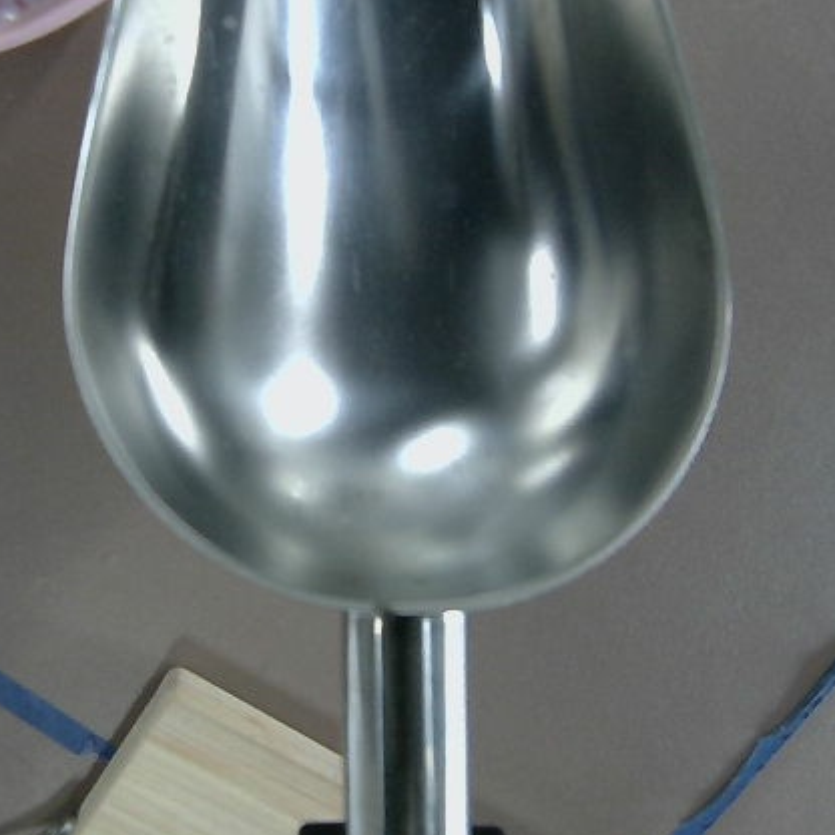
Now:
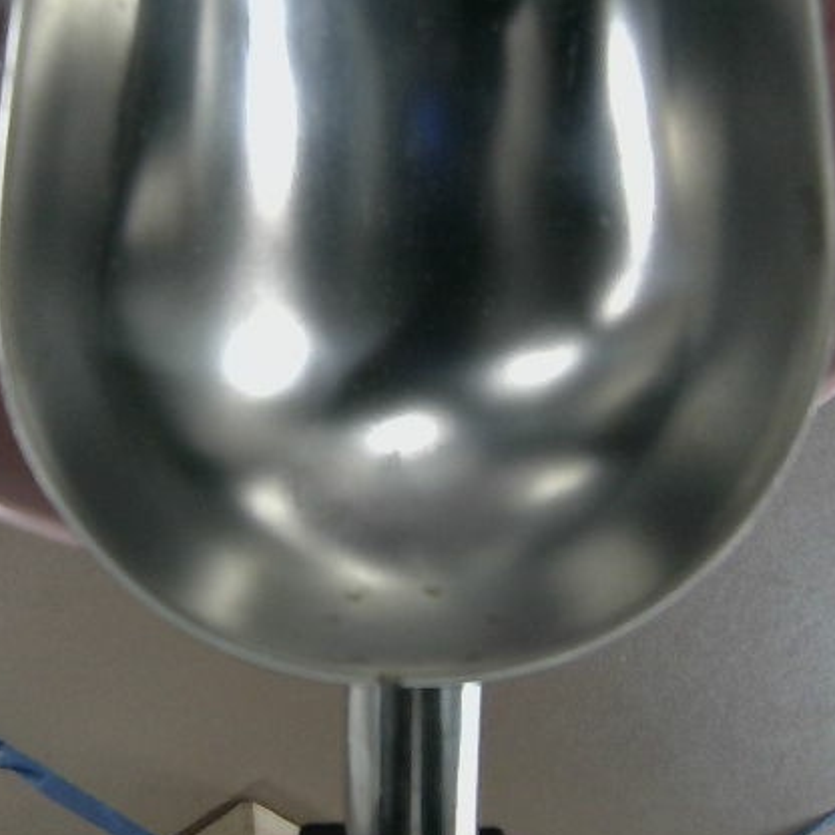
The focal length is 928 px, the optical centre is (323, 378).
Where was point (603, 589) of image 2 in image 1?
moved
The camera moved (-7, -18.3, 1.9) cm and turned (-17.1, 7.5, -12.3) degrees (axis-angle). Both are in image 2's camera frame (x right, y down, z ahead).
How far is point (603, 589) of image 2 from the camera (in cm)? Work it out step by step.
Match in image 1: it moved, so can't triangulate
Depth by eye ≈ 12.3 cm
